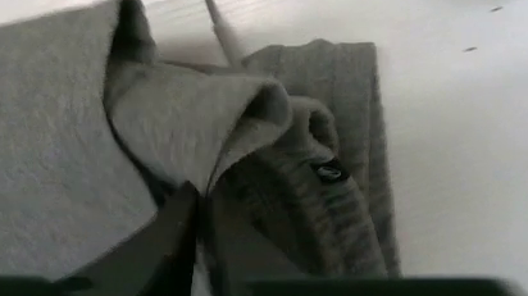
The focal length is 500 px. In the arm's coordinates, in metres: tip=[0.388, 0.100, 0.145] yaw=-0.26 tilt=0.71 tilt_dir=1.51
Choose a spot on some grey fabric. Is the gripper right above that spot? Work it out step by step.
Grey fabric: at (36, 139)
Going straight down, the gripper lands at: (254, 122)
Gap right in the image ≈ -0.069 m
Gap up in the image ≈ 0.008 m (measured in the arm's xy plane; from this camera angle, the point appears below the landing spot)
Image right, in the arm's axes = (cos(yaw), sin(yaw)) = (cos(-0.26), sin(-0.26)) = (0.966, -0.257)
Image up, in the arm's axes = (-sin(yaw), cos(yaw)) = (0.257, 0.966)
Move = gap right × image right + gap up × image up = -0.069 × (0.966, -0.257) + 0.008 × (0.257, 0.966) = (-0.065, 0.025) m
New position = tip + move = (0.388, 0.100) + (-0.065, 0.025) = (0.323, 0.125) m
Distance to move = √((-0.065)² + 0.025²) = 0.070 m
Lined up (within 0.02 m)? 0.070 ≥ 0.02, so no
